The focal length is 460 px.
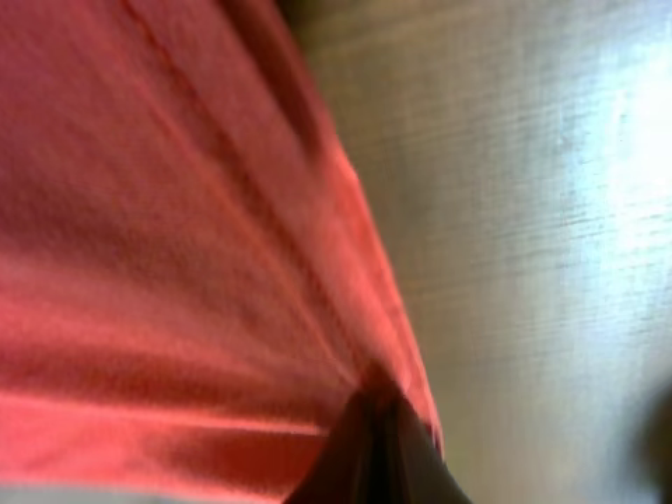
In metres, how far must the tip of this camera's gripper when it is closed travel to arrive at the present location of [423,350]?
0.018

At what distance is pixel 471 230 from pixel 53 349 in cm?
9.7

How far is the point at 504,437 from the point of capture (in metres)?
0.130

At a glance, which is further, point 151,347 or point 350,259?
point 151,347

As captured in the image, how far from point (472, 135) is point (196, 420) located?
0.100 metres

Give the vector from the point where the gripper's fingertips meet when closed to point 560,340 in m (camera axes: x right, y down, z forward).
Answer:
(0.041, -0.015, 0.001)

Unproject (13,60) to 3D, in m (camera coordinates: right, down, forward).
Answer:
(-0.043, -0.026, 0.065)

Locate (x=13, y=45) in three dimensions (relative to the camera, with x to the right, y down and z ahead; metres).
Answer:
(-0.042, -0.027, 0.063)

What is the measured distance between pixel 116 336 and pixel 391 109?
0.078 m

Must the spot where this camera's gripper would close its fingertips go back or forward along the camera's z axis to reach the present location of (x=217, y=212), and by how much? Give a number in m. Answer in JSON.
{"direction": "back", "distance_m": 0.017}

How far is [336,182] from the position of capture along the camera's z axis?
7.1 centimetres

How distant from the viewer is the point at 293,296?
0.087 meters

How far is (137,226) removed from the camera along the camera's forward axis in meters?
0.082

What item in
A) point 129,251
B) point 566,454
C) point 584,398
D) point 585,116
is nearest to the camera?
point 585,116

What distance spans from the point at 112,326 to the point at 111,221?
0.097 feet

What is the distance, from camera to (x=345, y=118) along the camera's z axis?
6.4 cm

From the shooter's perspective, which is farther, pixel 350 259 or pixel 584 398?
pixel 584 398

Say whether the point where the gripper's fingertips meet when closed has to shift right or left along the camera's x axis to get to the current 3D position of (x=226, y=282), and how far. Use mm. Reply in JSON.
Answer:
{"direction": "left", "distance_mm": 29}

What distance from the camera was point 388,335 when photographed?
0.304ft

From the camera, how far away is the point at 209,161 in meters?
0.071

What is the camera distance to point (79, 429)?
0.442 ft

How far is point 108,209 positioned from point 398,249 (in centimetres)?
5.0

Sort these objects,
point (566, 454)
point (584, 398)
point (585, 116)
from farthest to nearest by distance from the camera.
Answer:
point (566, 454) → point (584, 398) → point (585, 116)

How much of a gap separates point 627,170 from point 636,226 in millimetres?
12

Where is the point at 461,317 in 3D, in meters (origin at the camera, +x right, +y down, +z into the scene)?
(0.026, 0.014, 0.093)

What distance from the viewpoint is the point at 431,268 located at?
0.084 m

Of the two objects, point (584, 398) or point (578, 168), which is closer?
point (578, 168)
